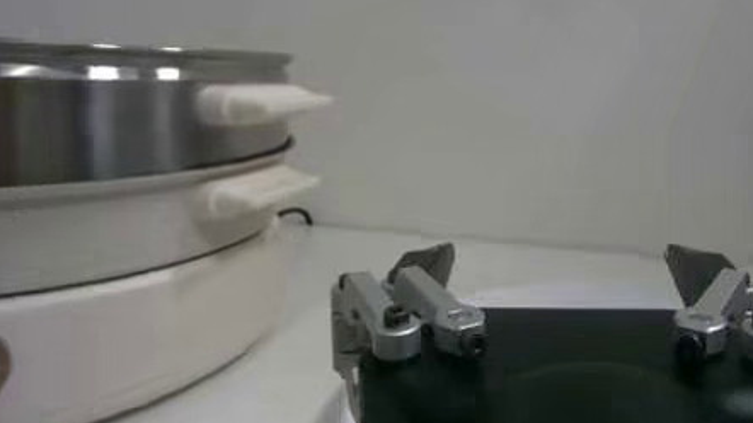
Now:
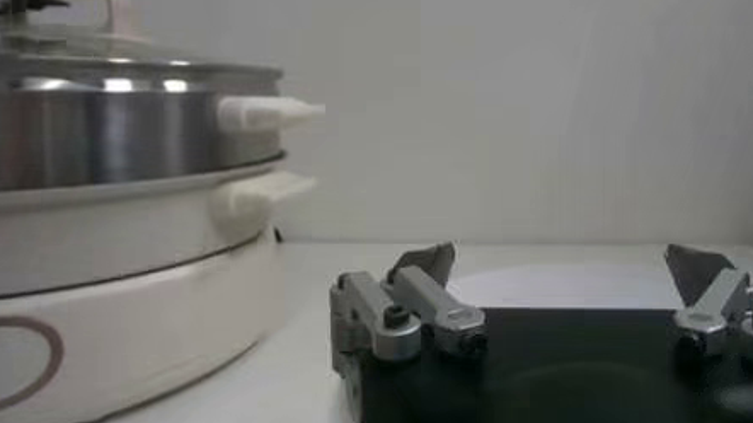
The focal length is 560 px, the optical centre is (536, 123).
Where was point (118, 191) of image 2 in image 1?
[87, 190]
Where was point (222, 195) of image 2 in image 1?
[202, 195]
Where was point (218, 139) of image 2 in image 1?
[203, 133]
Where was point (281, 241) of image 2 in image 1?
[312, 224]
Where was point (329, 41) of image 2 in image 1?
[367, 19]
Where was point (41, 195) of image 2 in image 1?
out of view
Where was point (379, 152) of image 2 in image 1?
[414, 138]
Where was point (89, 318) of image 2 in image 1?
[48, 327]
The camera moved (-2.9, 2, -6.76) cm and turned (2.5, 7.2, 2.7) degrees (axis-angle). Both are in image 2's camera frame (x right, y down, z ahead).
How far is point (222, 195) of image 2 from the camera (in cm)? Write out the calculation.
In image 1: (202, 195)
Lens distortion: small
With the camera's turn undone = (202, 195) rotated by (-2.5, -7.2, -2.7) degrees = (100, 247)
Shift in x = 100 - 222 = -122 px
Pixels from centre = 100 - 536 = -436 px
Depth = (focal length × move right - pixels from centre × move ahead) / shift = (560 × (-2.9) - (-436) × (-6.76)) / (-122) = (-1624 - 2947.36) / (-122) = -4571.36 / (-122) = 37.5 cm
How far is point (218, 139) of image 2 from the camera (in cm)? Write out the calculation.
In image 1: (203, 133)
Lens distortion: small
With the camera's turn undone = (203, 133) rotated by (-2.5, -7.2, -2.7) degrees = (100, 178)
Shift in x = 100 - 218 = -118 px
Pixels from centre = 100 - 536 = -436 px
Depth = (focal length × move right - pixels from centre × move ahead) / shift = (560 × (-2.9) - (-436) × (-6.76)) / (-118) = (-1624 - 2947.36) / (-118) = -4571.36 / (-118) = 38.7 cm
